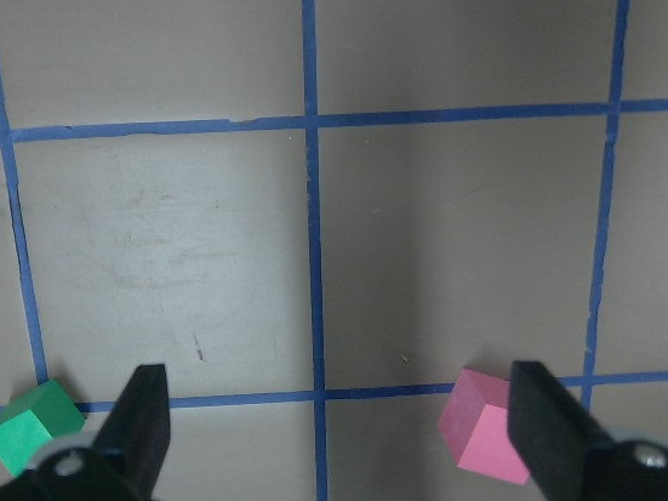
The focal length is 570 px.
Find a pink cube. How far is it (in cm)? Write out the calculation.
Location: (474, 420)
Edges: (465, 368), (489, 476)
Size in pixels = sqrt((489 - 465)**2 + (476 - 368)**2) = 111 px
Physical size ~ 8.7 cm
Distance from the camera = focal length * physical size / size in pixels = 570 * 8.7 / 111 = 44.7 cm
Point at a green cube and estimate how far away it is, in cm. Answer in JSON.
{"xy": [43, 415], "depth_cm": 45.7}
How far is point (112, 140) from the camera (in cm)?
44.2
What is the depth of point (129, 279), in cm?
47.0
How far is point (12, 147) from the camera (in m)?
0.441
